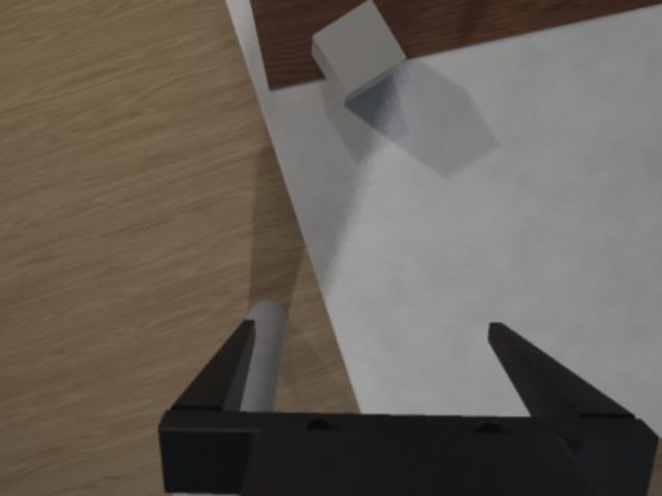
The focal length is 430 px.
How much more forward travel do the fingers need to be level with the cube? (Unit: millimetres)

135

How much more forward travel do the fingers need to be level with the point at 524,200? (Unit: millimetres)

163

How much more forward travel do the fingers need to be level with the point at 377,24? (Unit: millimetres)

138

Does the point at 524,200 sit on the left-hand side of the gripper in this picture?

no

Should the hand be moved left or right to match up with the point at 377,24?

right

